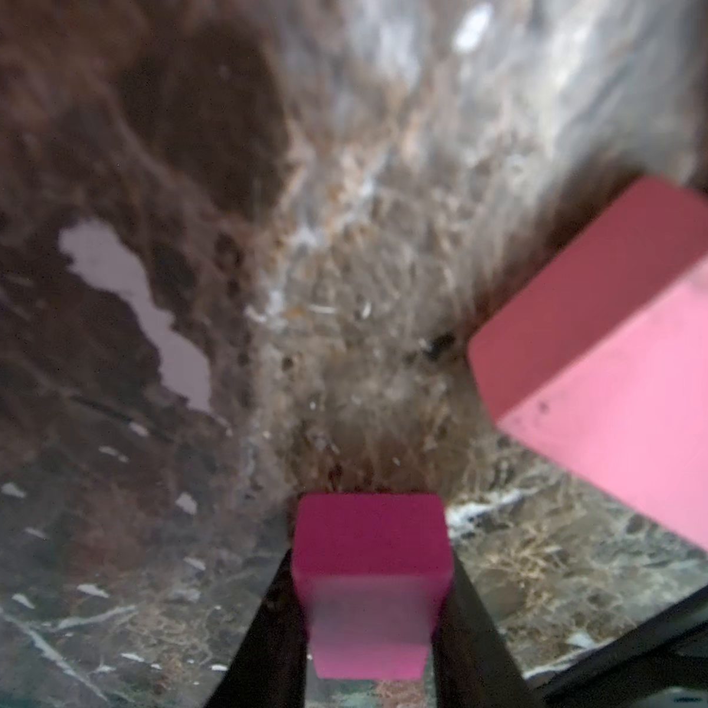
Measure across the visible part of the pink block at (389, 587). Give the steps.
Real span ≈ 2.8 cm
Opposite edges: (295, 587), (449, 587)
Apparent span = 449 − 295 = 154 px
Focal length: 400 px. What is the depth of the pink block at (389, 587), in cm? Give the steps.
Depth = focal length × real span ÷ apparent span = 400 × 2.8 ÷ 154 = 7.3 cm
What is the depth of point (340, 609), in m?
0.076
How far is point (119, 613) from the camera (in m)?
0.117
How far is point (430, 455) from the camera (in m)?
0.073
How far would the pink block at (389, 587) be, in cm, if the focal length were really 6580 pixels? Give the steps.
Depth = focal length × real span ÷ apparent span = 6580 × 2.8 ÷ 154 = 119.6 cm
